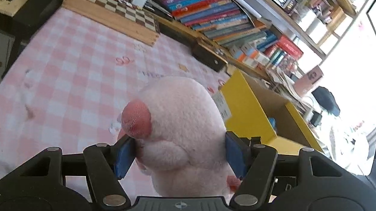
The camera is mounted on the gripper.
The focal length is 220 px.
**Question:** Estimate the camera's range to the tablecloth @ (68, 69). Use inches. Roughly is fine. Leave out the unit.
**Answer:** 14

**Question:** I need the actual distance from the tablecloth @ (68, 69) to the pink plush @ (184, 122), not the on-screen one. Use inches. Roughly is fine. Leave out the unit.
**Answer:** 12

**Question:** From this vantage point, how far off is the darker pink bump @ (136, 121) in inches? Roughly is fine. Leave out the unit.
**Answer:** 5

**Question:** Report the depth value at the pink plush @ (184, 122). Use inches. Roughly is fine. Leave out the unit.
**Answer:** 5

